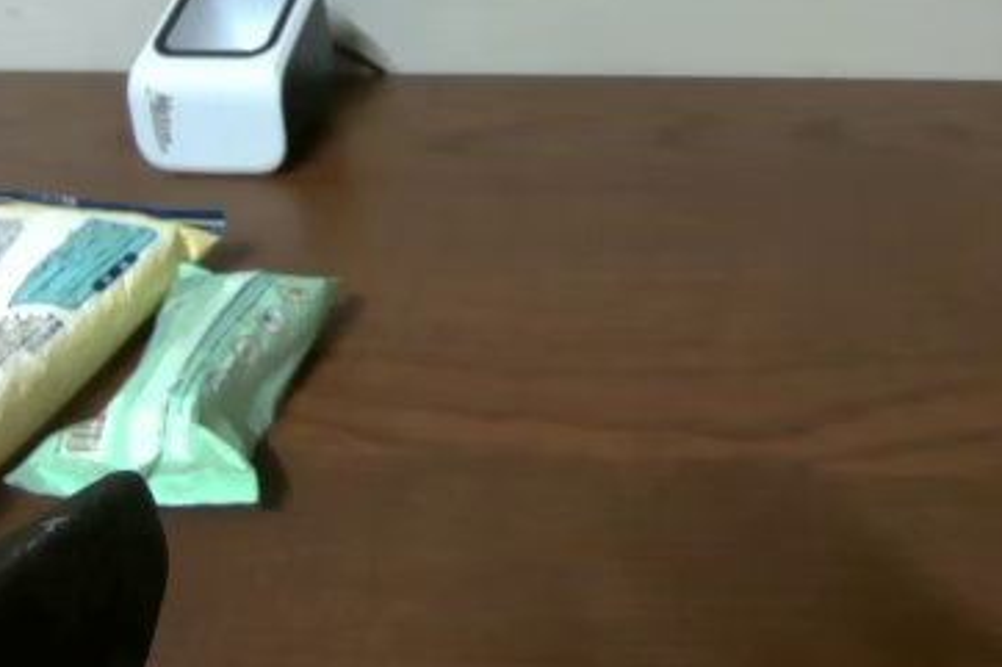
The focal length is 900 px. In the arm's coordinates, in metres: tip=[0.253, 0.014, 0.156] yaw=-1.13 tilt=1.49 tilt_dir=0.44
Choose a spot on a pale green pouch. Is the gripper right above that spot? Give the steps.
Pale green pouch: at (189, 416)
Where the gripper would land: below the image
Offset right in the image ~ -0.133 m
Offset up in the image ~ 0.150 m
Image right, in the arm's axes = (cos(yaw), sin(yaw)) = (cos(-1.13), sin(-1.13)) = (0.427, -0.904)
Image up, in the arm's axes = (-sin(yaw), cos(yaw)) = (0.904, 0.427)
Move = offset right * image right + offset up * image up = -0.133 * (0.427, -0.904) + 0.150 * (0.904, 0.427) = (0.079, 0.184) m
New position = tip + move = (0.253, 0.014) + (0.079, 0.184) = (0.332, 0.198) m
Length of the move = sqrt(0.079**2 + 0.184**2) = 0.200 m
Lined up (within 0.02 m)? 0.200 >= 0.02, so no
